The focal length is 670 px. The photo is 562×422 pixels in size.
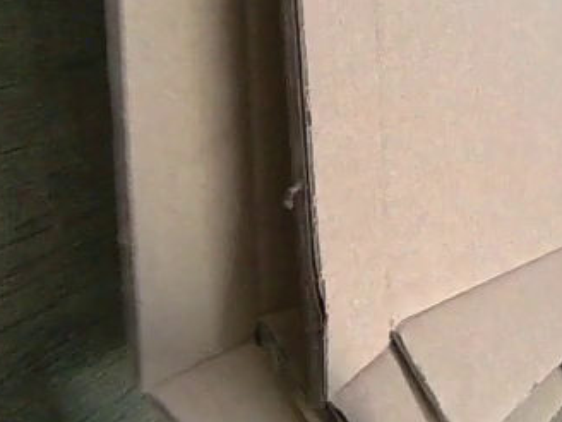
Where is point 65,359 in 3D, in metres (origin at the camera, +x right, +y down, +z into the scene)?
(-0.030, 0.021, 0.095)

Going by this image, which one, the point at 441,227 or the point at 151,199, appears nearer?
the point at 151,199

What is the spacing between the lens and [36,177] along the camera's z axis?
0.095 m

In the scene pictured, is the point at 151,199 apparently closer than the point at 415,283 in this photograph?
Yes

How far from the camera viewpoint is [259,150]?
100mm

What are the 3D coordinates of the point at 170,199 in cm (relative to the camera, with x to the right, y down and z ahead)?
(-1.4, -0.1, 8.8)

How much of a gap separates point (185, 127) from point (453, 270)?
7.3 centimetres

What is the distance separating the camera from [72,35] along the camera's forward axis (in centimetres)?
10.2

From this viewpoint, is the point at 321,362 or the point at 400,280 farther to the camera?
the point at 400,280

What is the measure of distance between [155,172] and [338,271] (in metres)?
0.034

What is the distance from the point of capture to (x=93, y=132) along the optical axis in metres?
0.103

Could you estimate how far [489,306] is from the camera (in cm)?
15.0

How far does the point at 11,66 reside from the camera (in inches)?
3.67

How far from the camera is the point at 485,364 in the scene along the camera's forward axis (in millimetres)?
140

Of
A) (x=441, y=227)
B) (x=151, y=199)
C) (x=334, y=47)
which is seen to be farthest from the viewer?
(x=441, y=227)

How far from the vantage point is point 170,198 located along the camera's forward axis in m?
0.088

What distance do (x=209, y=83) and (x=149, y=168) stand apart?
0.016m

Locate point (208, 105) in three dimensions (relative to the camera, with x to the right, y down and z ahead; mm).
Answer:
(-10, -14, 93)

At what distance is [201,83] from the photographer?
0.303 ft

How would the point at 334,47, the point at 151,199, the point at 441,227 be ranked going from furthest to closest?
the point at 441,227
the point at 334,47
the point at 151,199

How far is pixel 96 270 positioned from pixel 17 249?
13mm

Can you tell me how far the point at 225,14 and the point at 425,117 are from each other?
0.176 feet

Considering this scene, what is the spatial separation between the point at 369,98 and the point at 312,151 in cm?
2.0
